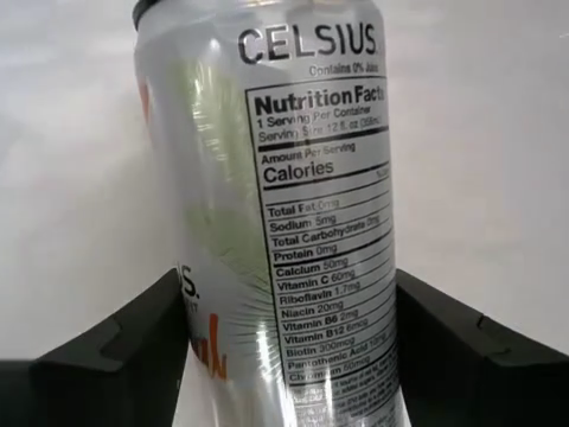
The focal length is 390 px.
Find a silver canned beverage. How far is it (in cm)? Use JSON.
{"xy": [272, 154], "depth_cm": 6.5}
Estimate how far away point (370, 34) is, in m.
0.067
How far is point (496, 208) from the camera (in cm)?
16.5
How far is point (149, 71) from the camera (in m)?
0.070
